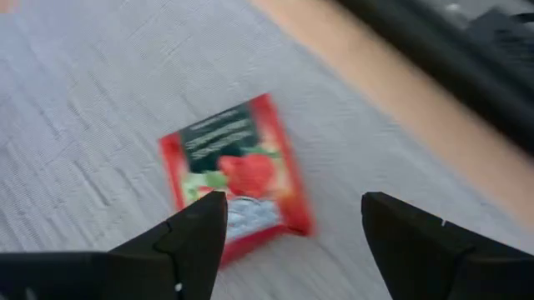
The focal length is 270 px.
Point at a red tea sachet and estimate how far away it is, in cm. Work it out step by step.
Location: (236, 177)
Edge pixels: (210, 116), (259, 246)
Apparent size = √((259 - 210)² + (246 - 116)²) = 139 px
Actual size ≈ 7.2 cm
Distance from the camera = focal length × actual size / apparent size = 270 × 7.2 / 139 = 14.0 cm
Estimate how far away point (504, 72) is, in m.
0.117
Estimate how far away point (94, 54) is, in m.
0.171
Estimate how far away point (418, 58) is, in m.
0.136
